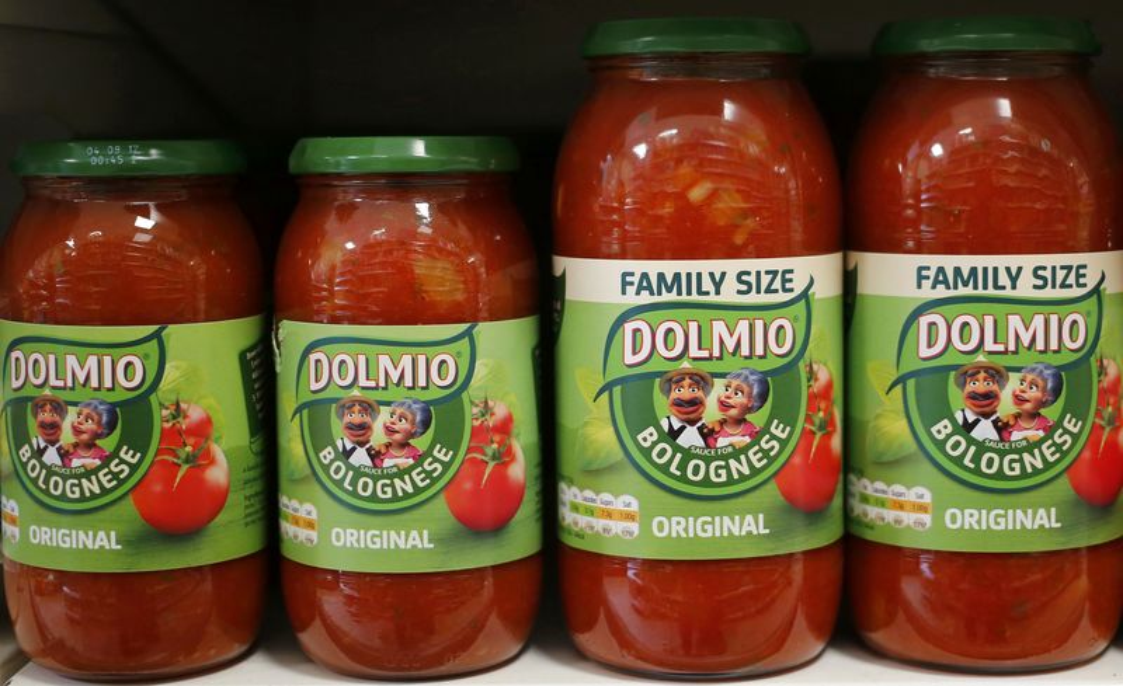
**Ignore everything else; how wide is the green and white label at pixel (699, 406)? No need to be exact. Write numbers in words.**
Eight centimetres

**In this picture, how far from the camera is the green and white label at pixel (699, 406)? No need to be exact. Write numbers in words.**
Sixty-four centimetres

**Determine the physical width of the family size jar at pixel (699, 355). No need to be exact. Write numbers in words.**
Eight centimetres

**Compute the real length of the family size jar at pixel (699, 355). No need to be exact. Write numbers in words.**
Eighteen centimetres

